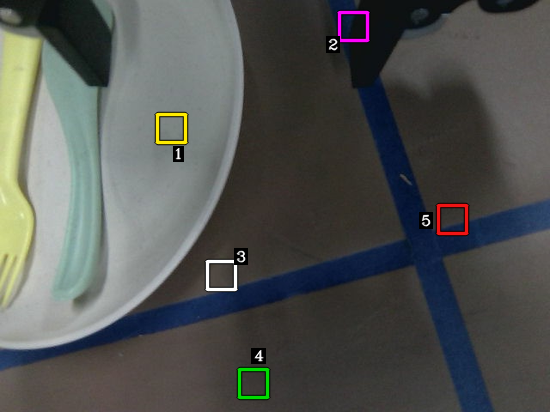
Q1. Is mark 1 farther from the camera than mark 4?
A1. yes

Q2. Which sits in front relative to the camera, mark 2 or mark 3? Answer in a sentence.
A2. When mark 2 and mark 3 are compared by distance to the camera, the closer is mark 2.

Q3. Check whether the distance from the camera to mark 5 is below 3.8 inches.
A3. no

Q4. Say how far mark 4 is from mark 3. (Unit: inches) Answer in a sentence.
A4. A straight line from mark 4 to mark 3 would be 1.7 inches long.

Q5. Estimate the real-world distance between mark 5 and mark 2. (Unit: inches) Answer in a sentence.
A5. distance from mark 5 to mark 2 is roughly 3.1 inches

